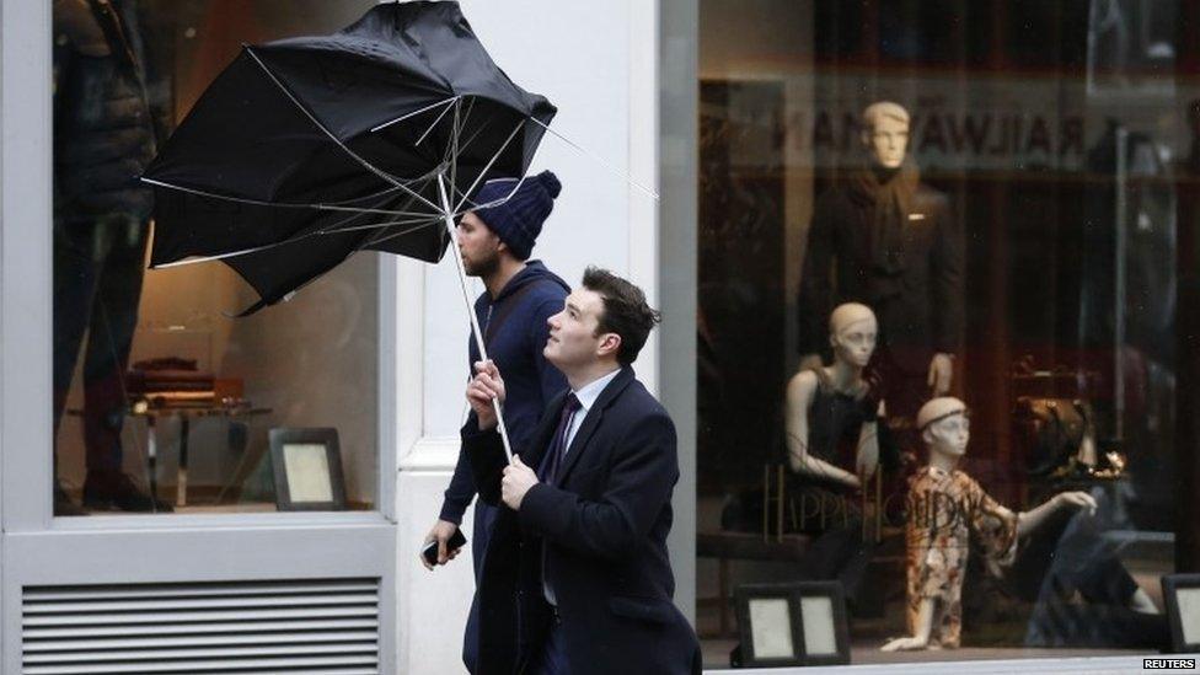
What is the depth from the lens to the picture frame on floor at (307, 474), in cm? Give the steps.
Opposite edges: (307, 427), (307, 510)
Physical span across the line of sight ≈ 32.2 cm
Apparent span = 510 − 427 = 83 px
Focal length ≈ 4330 px
Distance = focal length × physical span / apparent span = 4330 × 32.2 / 83 = 1679.8 cm
